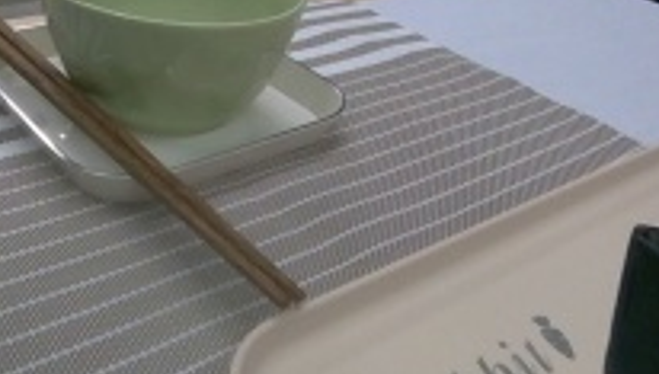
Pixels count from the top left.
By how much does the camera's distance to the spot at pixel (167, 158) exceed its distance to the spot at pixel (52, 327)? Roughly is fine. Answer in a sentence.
I'd say 9 cm.
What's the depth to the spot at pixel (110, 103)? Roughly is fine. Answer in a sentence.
The spot at pixel (110, 103) sits about 30 cm away.
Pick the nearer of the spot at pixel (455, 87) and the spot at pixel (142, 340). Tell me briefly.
Looks like the spot at pixel (142, 340).
